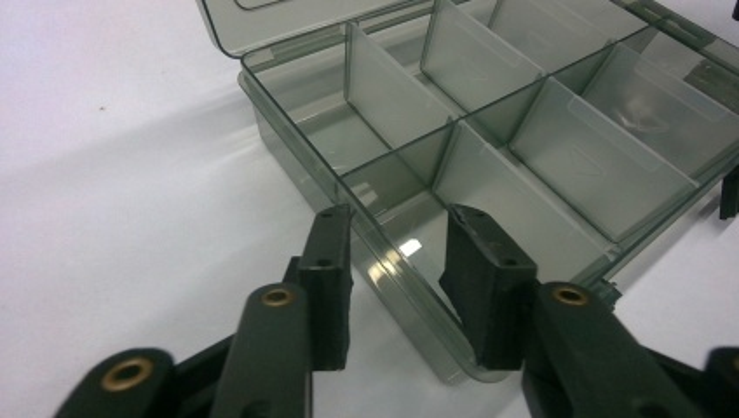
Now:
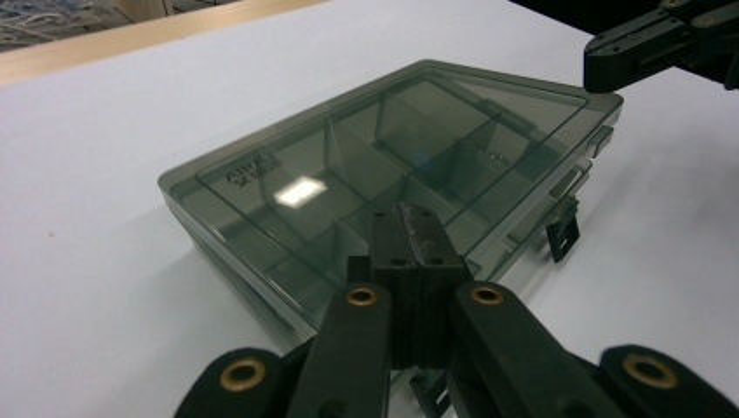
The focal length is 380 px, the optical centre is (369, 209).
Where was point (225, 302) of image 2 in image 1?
[298, 209]
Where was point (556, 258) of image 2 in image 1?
[724, 215]
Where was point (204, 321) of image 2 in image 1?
[273, 228]
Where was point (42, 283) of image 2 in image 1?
[91, 159]
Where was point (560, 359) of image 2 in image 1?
on the gripper
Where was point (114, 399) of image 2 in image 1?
[165, 302]
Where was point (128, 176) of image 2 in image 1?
[190, 53]
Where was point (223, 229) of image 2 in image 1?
[308, 112]
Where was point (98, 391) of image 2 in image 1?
[148, 289]
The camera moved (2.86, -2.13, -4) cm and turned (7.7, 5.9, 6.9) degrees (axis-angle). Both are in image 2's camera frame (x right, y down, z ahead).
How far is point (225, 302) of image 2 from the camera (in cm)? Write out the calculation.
Same point in image 1: (298, 209)
Lens distortion: small
Without the rotation = (298, 209) rotated by (-7.7, -5.9, -6.9) degrees = (259, 272)
Shift in x = 259 − 225 = 34 px
Pixels from centre = 259 − 369 = -110 px
Depth = (focal length × move right − pixels from centre × move ahead) ÷ shift = (380 × 2.86 − (-110) × (-4)) ÷ 34 = (1086.8 − 440) ÷ 34 = 646.8 ÷ 34 = 19.0 cm
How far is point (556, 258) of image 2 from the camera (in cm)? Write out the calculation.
Same point in image 1: (724, 215)
Lens distortion: small
Without the rotation = (724, 215) rotated by (-7.7, -5.9, -6.9) degrees = (659, 226)
Shift in x = 659 − 556 = 103 px
Pixels from centre = 659 − 369 = 290 px
Depth = (focal length × move right − pixels from centre × move ahead) ÷ shift = (380 × 2.86 − 290 × (-4)) ÷ 103 = (1086.8 − (-1160)) ÷ 103 = 2246.8 ÷ 103 = 21.8 cm
